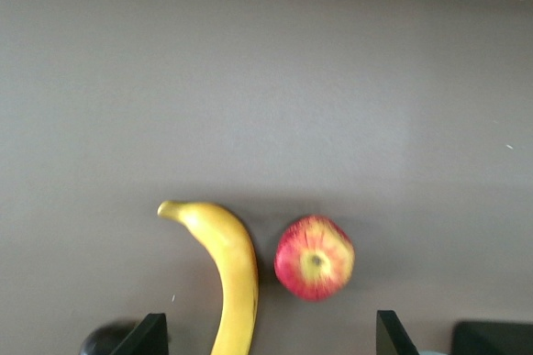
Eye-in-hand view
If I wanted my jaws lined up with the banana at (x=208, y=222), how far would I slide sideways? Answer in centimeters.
left by 7.0 cm
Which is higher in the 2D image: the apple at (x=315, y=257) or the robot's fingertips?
the apple at (x=315, y=257)
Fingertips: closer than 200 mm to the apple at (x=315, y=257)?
yes
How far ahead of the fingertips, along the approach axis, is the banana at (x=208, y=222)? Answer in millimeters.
approx. 162 mm
